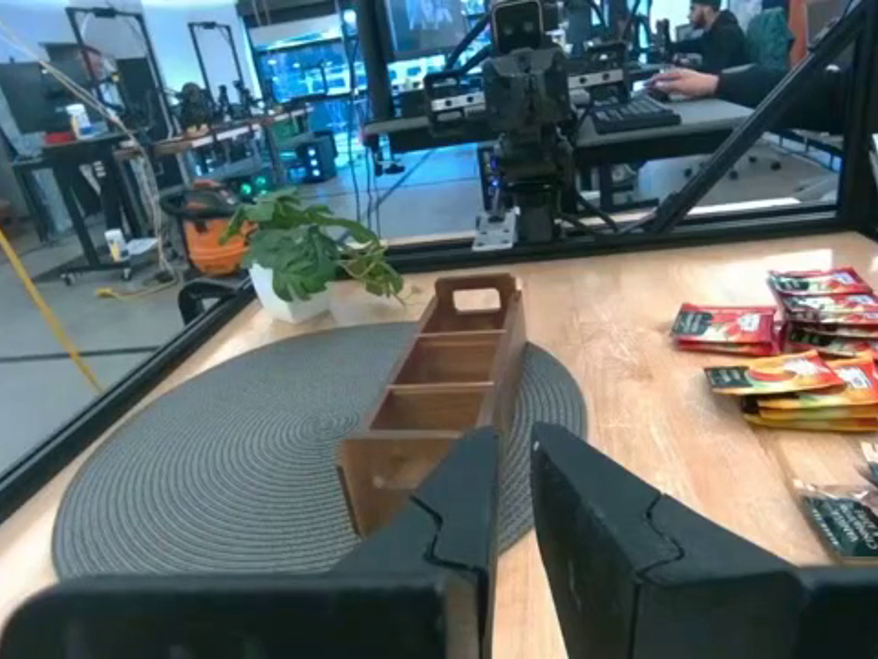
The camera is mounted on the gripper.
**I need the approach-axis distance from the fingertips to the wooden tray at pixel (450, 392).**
The gripper's remaining advance to be level with the wooden tray at pixel (450, 392) is 243 millimeters.

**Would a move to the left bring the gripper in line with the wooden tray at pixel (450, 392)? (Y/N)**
Y

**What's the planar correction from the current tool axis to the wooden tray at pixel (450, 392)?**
Aligning the claw with the wooden tray at pixel (450, 392) in the end effector's frame takes 13 millimeters left and 105 millimeters down.

